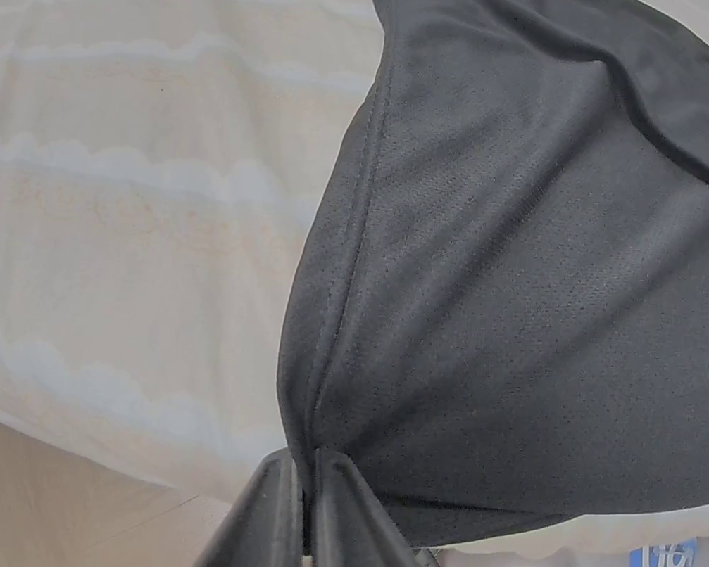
Looking through the camera, the surface at (607, 27) is about 7.2 inches away.
By my estimate, the surface at (431, 385) is 4.0 inches from the camera.
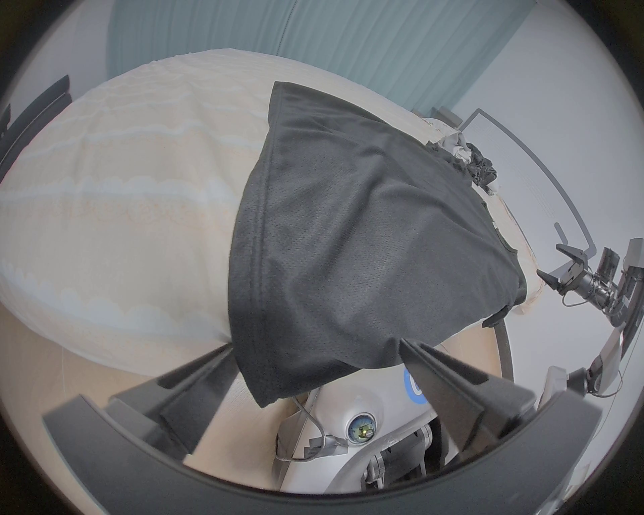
Looking through the camera, the surface at (255, 358) is about 2.8 inches away.
By my estimate, the surface at (231, 317) is 2.8 inches from the camera.
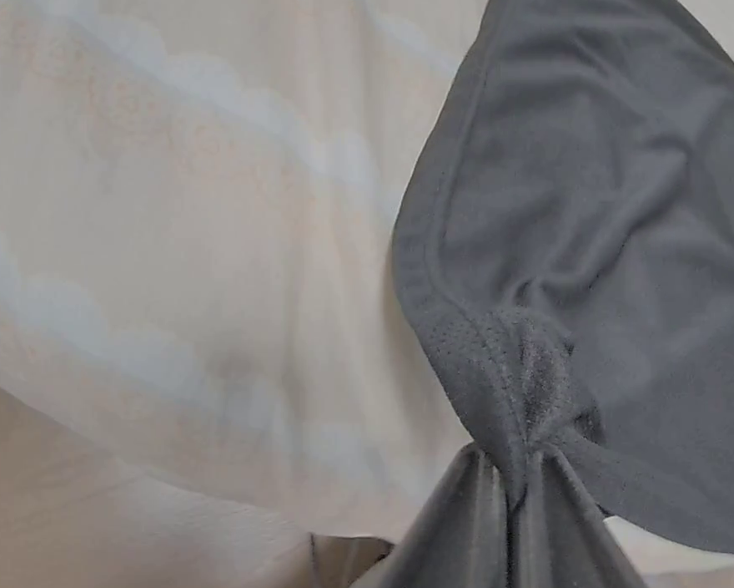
Looking through the camera, the surface at (672, 61) is about 9.0 inches away.
By my estimate, the surface at (694, 520) is 5.7 inches from the camera.
